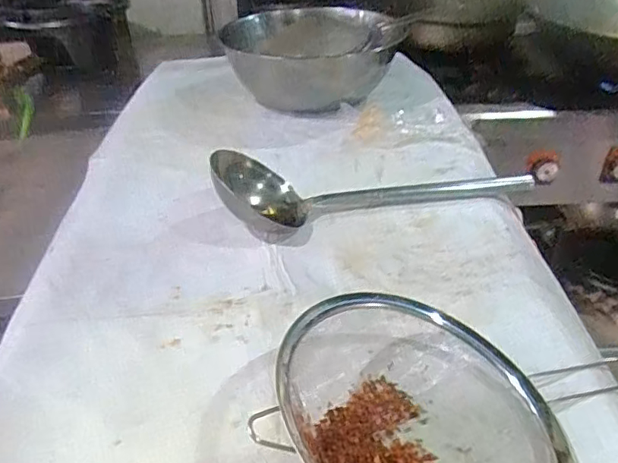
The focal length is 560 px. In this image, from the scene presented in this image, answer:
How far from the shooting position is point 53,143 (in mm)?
1011

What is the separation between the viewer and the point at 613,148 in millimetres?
1406

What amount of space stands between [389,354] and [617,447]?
18.5 cm

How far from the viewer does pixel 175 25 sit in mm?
2284

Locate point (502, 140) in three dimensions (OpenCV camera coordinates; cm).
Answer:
(48.8, -22.8, 141.8)

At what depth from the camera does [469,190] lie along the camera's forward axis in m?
0.736

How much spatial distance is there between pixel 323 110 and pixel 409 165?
9.09 inches

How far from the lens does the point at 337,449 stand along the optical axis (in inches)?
15.22

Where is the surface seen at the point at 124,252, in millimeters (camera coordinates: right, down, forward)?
(-211, 24, 642)

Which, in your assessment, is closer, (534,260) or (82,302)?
(82,302)

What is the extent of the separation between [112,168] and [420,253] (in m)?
0.481

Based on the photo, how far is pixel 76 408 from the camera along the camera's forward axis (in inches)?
18.37

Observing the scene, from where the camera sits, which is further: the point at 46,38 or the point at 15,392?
the point at 46,38

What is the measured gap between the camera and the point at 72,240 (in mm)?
678

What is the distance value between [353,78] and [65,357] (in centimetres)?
62.5

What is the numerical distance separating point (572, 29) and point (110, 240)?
140.4 centimetres

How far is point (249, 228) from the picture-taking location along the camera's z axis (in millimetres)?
658

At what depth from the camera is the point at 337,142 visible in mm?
888

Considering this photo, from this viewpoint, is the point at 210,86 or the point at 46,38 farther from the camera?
the point at 46,38

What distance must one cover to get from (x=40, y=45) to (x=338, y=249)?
51.37 inches

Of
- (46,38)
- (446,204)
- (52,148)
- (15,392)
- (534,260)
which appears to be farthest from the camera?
(46,38)

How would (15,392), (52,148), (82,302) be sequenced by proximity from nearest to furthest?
(15,392) < (82,302) < (52,148)

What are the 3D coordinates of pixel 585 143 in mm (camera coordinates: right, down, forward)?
(711, -225, 1450)
